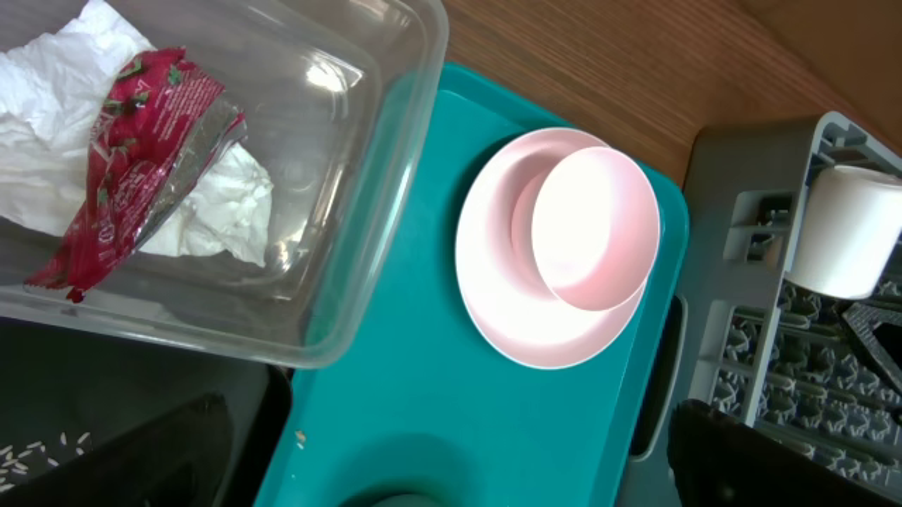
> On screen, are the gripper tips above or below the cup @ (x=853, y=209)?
below
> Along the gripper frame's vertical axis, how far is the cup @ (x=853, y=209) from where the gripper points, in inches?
1.8 inches down
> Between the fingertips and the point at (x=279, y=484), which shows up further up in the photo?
the fingertips
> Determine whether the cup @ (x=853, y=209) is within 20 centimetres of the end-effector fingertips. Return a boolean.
false
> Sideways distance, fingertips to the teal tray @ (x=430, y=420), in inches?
0.7 inches left
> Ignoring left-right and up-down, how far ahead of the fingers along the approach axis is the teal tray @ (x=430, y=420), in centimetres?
18.3 centimetres
